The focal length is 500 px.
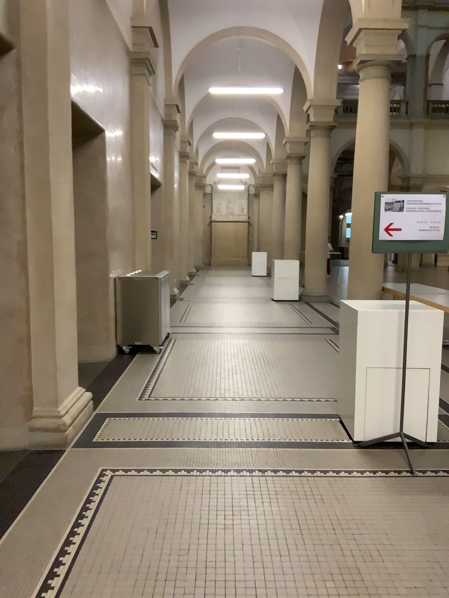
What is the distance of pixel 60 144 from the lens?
3471 mm

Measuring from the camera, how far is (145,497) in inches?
113

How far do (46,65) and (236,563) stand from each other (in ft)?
10.7

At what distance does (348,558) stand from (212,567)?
0.64 metres

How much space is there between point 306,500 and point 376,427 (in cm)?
103

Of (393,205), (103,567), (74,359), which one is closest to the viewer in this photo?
(103,567)

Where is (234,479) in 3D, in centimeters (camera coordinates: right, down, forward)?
(5, 114, 311)

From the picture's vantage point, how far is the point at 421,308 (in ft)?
11.7

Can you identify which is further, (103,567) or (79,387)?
(79,387)

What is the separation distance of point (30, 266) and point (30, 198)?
0.46m

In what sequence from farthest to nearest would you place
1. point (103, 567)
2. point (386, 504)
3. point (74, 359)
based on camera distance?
point (74, 359) → point (386, 504) → point (103, 567)

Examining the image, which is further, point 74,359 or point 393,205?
point 74,359

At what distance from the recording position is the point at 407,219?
10.8ft

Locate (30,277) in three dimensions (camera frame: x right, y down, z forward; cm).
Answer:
(-135, -13, 344)

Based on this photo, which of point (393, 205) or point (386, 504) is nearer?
point (386, 504)

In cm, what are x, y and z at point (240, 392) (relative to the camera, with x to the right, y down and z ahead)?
(15, 92, 480)

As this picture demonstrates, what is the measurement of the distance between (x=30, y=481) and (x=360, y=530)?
77.3 inches

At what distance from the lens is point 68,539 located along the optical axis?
2.47 m

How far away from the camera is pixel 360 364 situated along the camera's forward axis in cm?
358

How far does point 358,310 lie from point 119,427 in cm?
204

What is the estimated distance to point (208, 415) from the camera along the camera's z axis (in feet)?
13.7

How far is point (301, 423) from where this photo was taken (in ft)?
13.3

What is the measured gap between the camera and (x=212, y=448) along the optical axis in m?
3.54
